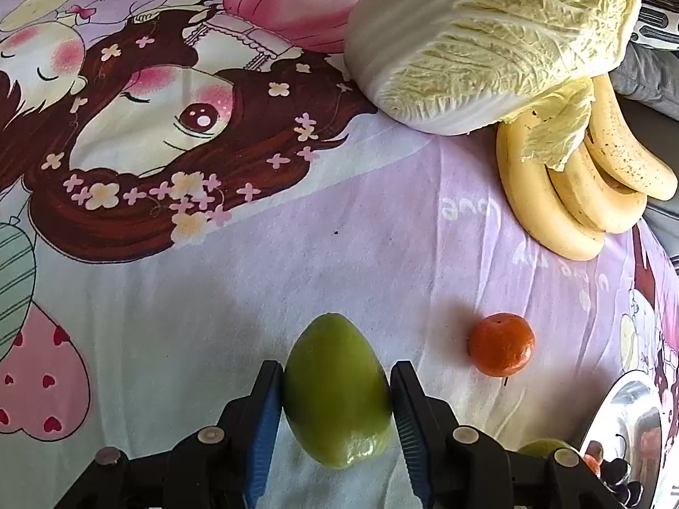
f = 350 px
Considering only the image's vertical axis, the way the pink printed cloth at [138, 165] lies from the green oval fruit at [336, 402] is up.
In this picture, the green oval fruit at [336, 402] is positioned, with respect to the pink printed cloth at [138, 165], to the right.
